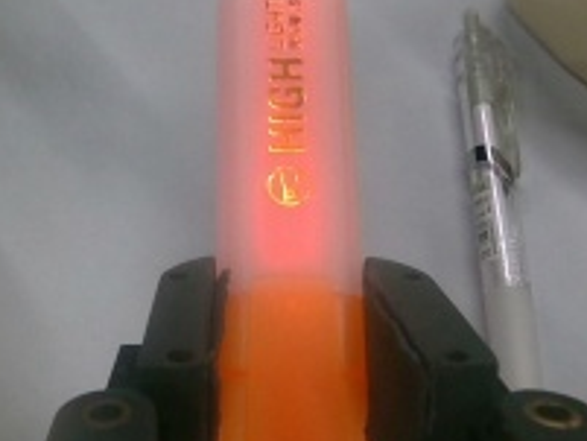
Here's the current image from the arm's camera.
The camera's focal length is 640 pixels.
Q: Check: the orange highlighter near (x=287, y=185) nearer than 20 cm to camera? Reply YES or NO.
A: YES
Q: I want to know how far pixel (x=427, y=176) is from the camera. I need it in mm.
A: The camera is 192 mm from pixel (x=427, y=176).
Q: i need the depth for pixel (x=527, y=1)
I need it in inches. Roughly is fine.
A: Close to 8 in.
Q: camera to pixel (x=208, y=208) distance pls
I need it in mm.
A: Maybe 188 mm.
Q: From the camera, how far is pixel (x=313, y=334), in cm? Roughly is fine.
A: I'd estimate 8 cm.
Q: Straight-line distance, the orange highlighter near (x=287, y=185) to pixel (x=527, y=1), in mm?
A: I'd say 149 mm.
